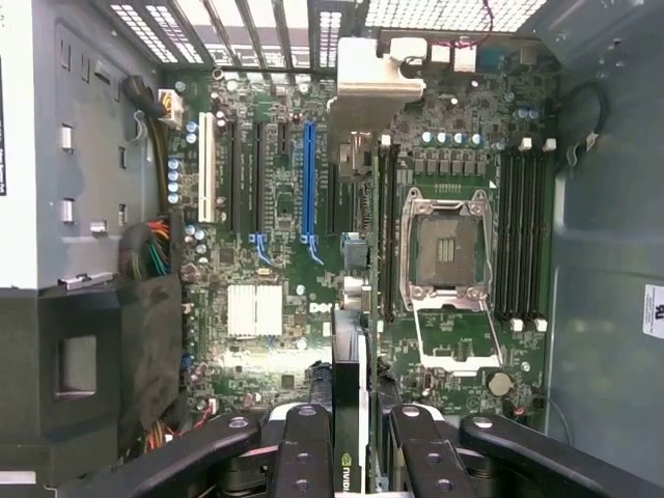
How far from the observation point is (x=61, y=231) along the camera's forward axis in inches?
8.30

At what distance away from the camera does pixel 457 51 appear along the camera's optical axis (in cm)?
30.6

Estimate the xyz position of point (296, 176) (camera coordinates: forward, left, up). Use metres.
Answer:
(0.336, 0.029, 0.063)

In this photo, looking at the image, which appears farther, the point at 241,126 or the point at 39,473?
the point at 241,126

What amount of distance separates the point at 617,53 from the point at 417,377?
273 mm

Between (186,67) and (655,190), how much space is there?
1.110 feet

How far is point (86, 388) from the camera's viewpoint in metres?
0.212

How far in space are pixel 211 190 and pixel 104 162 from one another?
8.6 cm

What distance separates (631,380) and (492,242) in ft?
0.450

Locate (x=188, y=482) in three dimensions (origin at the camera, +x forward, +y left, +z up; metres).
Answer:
(0.081, 0.029, -0.046)

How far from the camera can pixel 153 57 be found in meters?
0.306

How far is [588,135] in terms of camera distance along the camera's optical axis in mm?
303

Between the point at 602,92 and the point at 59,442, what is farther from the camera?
the point at 602,92

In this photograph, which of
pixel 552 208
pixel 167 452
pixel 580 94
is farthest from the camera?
pixel 552 208

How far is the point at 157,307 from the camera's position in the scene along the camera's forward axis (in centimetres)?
27.0

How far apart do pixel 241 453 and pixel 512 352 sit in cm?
31.6

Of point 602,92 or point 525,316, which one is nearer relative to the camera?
point 602,92

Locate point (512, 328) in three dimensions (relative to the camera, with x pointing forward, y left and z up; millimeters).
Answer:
(333, -148, -61)

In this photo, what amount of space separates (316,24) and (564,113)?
0.215m

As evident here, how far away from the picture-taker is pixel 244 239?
1.105ft

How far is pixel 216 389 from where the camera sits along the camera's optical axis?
0.344 metres

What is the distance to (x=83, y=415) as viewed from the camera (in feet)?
0.690

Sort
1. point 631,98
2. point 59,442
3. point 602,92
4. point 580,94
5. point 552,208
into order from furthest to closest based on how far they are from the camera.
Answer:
point 552,208 > point 580,94 > point 602,92 > point 631,98 > point 59,442
